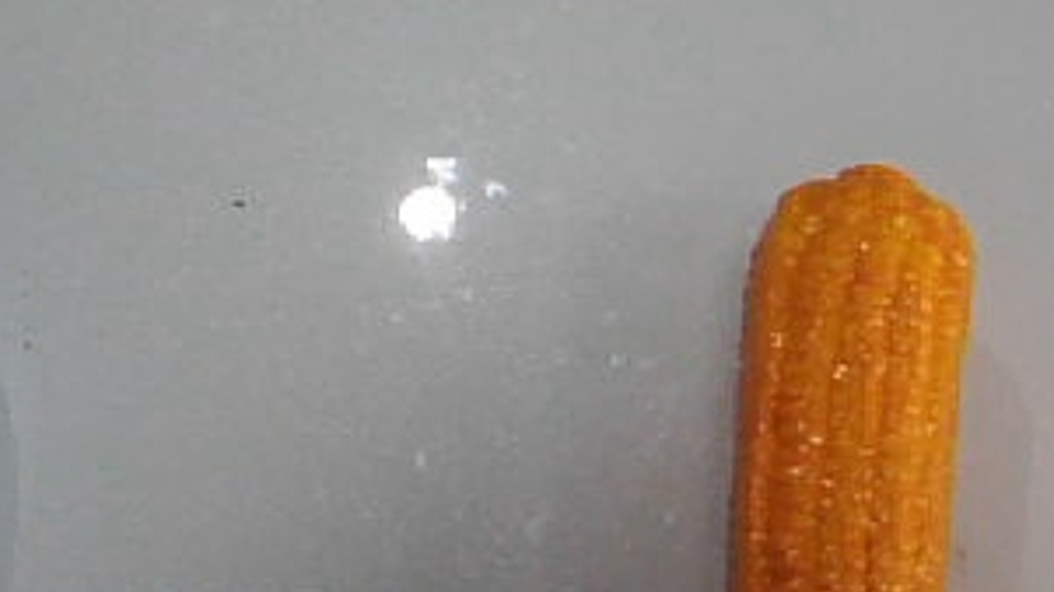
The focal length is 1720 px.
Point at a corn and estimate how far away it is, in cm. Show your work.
Location: (859, 281)
Opposite edges: (732, 516), (945, 533)
Size in the image = sqrt((945 - 732)^2 + (533 - 516)^2) = 214 px
Actual size ≈ 4.0 cm
Depth = focal length * actual size / size in the image = 1720 * 4.0 / 214 = 32.1 cm
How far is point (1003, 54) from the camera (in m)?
0.411
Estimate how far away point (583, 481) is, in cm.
36.5
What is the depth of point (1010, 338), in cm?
37.6
